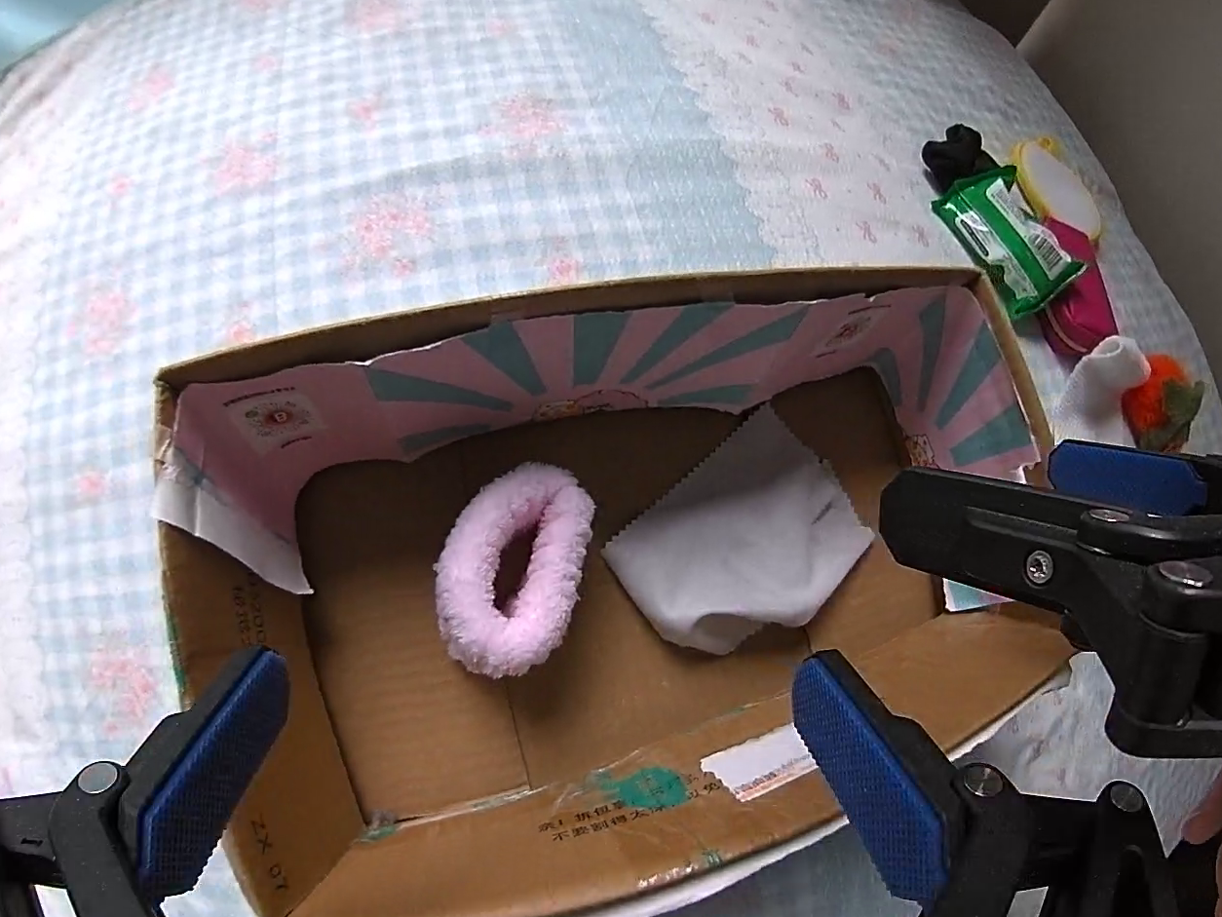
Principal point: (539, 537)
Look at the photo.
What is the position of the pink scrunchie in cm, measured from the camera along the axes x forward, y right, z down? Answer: (19.3, -1.9, 5.2)
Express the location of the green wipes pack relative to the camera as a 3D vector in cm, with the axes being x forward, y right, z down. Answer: (29.3, 29.6, -18.4)
